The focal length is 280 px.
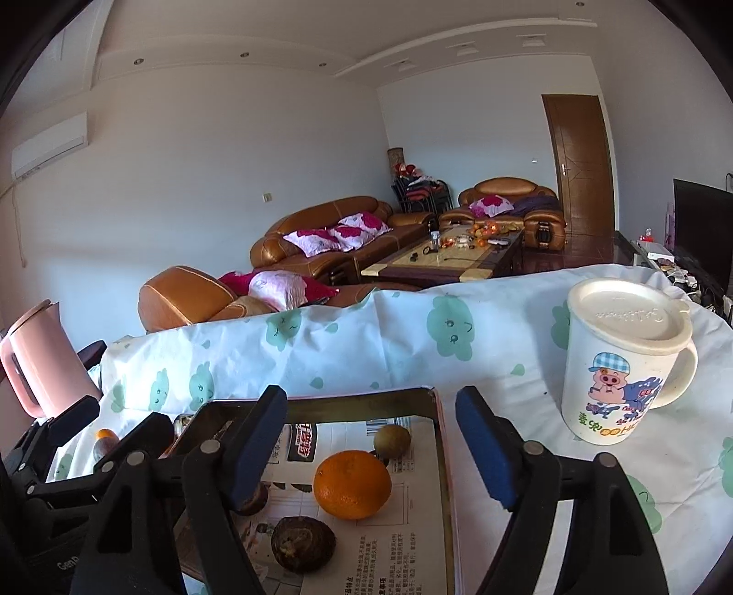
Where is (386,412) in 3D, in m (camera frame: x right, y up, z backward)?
(0.013, -0.074, -0.205)

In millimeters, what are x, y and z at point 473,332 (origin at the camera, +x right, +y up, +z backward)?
(96, -16, -250)

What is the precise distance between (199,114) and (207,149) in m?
0.42

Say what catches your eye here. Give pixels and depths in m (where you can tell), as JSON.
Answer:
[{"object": "small greenish-brown fruit", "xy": [392, 440], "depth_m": 0.179}, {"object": "tray", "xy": [446, 476]}, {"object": "dark wrinkled fruit", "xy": [303, 543], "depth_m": 0.113}, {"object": "white lidded pig mug", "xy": [623, 361]}]

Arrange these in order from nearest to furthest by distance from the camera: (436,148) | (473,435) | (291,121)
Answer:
(473,435), (291,121), (436,148)

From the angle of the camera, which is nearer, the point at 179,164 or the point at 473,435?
the point at 473,435

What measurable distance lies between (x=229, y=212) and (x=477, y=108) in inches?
143.31

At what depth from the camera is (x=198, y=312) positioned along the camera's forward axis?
1056 millimetres

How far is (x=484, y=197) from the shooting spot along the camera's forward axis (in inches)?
125.53

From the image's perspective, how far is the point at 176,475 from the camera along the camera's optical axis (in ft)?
0.20

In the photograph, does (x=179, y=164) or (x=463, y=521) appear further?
(x=179, y=164)

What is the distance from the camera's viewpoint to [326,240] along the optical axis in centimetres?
242.1

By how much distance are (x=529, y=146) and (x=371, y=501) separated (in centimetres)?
438.6

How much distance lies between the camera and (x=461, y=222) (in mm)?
3178

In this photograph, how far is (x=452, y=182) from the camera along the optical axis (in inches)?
151.45

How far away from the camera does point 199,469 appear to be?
5.9 cm

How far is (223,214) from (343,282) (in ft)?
4.46

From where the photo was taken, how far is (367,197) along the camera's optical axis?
3.52 metres
